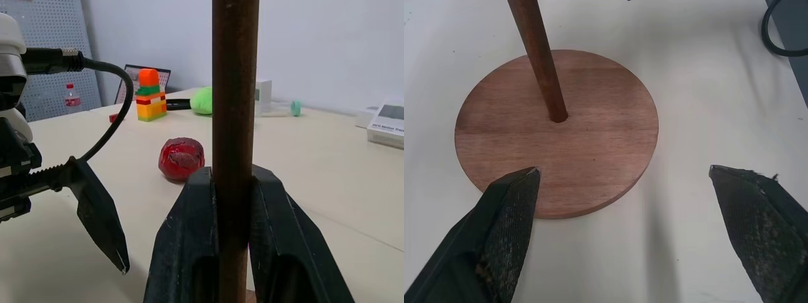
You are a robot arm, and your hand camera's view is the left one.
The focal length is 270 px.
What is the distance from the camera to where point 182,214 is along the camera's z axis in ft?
0.223

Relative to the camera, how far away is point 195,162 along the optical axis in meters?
0.331

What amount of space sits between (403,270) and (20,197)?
283 mm

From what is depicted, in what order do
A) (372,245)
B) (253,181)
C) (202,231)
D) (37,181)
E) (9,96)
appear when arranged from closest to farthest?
(202,231) < (253,181) < (9,96) < (37,181) < (372,245)

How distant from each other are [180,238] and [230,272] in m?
0.036

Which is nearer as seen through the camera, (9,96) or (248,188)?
(248,188)

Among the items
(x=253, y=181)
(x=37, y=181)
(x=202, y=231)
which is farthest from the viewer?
(x=37, y=181)

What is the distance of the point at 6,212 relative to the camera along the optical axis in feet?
0.499

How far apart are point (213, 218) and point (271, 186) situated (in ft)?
0.070

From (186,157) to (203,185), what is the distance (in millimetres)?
251

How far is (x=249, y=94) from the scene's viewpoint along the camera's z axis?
74mm

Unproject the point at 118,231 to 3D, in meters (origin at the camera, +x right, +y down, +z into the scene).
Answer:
(-0.043, 0.041, 0.137)

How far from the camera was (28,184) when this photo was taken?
15.8 centimetres

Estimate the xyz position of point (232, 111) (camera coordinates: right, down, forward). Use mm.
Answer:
(9, -11, 75)

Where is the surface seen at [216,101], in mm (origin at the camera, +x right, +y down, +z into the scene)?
(4, -14, 76)

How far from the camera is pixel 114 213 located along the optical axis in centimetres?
14.0

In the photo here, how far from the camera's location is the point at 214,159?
0.264 feet

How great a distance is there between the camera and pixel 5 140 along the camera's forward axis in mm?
132

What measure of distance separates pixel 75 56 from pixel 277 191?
0.131 metres

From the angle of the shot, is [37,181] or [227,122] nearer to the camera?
[227,122]

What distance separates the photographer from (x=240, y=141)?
0.251 feet

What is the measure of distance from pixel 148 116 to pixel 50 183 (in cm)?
45.0

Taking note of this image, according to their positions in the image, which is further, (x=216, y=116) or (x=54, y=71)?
(x=54, y=71)
